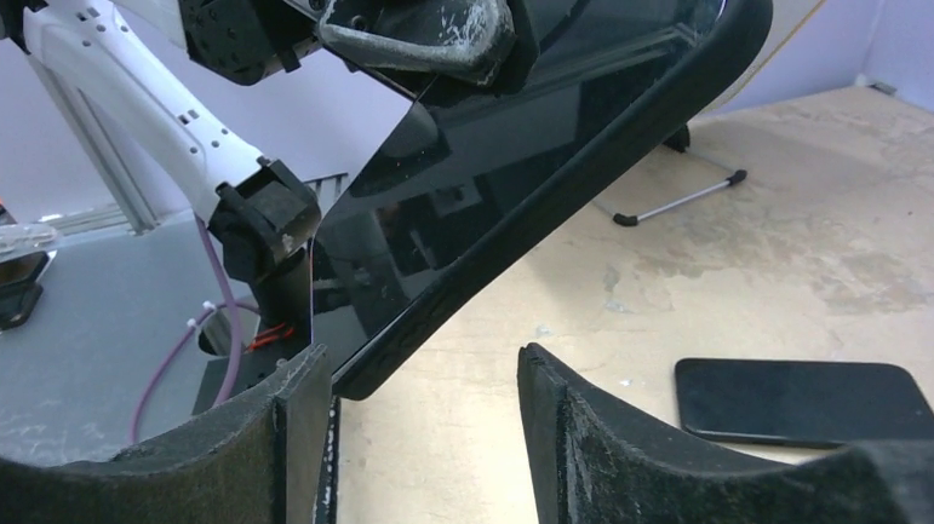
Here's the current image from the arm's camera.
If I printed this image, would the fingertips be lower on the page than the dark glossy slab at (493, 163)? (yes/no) yes
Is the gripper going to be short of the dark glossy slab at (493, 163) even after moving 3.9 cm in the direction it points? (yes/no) no
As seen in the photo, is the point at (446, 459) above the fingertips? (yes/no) no
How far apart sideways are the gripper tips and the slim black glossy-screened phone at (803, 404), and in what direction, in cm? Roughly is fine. right 25 cm
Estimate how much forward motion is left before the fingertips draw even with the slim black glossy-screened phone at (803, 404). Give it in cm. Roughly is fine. 8 cm
